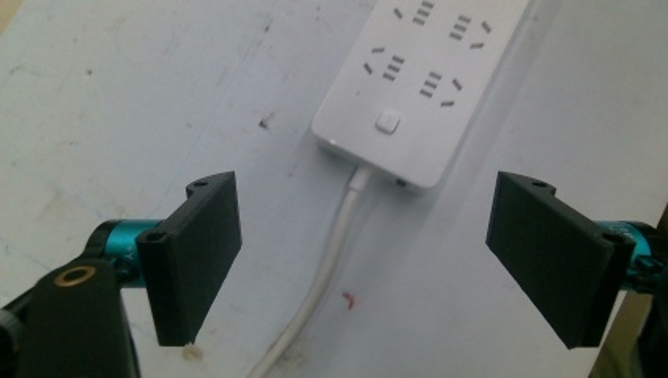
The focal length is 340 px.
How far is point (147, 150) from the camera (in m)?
0.255
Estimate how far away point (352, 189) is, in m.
0.220
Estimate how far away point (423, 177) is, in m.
0.201
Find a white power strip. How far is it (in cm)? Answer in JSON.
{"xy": [407, 90], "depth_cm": 21.0}
